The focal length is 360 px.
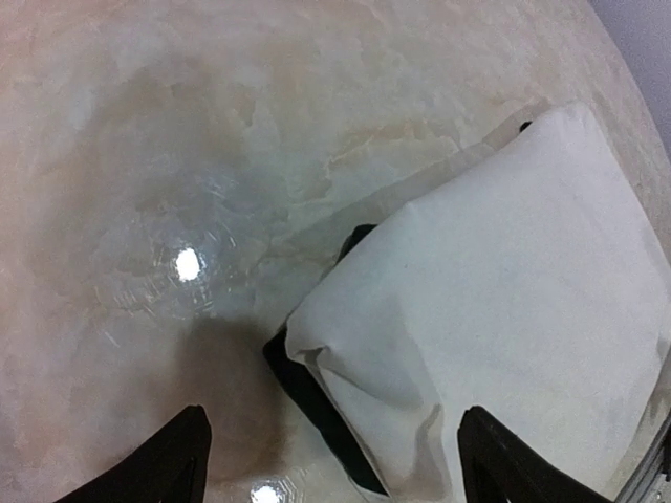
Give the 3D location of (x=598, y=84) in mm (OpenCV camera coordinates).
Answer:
(287, -175, 285)

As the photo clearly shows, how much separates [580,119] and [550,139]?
0.154 ft

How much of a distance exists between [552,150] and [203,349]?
0.675 ft

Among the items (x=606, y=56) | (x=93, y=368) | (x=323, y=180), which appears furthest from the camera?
(x=606, y=56)

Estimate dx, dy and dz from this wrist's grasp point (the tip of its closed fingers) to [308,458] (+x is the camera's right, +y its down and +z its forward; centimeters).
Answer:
(-1.0, 3.0, 2.9)

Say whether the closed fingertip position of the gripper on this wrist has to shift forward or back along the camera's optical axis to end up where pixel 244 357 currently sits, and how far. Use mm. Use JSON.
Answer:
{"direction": "forward", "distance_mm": 30}

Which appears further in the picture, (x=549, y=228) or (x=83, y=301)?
(x=549, y=228)

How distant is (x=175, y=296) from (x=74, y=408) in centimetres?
5.9

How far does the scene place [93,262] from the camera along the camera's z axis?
10.9cm

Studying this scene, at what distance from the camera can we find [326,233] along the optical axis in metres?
0.142

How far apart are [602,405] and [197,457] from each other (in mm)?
204

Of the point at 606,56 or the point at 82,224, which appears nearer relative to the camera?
the point at 82,224

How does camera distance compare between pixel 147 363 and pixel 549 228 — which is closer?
pixel 147 363

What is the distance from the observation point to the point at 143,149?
123 mm

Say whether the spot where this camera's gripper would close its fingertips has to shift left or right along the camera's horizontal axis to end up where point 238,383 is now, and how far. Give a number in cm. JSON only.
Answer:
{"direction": "left", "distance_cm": 3.4}

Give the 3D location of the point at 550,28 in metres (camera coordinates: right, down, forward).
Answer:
(0.223, -0.222, 0.271)

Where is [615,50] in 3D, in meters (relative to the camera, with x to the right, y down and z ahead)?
(0.421, -0.291, 0.358)

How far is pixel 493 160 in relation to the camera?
0.531 feet

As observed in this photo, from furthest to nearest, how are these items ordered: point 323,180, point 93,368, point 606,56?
point 606,56 → point 323,180 → point 93,368

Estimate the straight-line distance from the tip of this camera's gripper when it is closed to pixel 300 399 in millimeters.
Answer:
35

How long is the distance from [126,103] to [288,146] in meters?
0.073

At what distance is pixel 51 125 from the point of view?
0.361 ft

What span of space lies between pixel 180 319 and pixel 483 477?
0.109 meters

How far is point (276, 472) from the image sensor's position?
0.116 m

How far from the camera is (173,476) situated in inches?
2.69

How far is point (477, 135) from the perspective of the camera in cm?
18.6

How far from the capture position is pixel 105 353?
0.344 ft
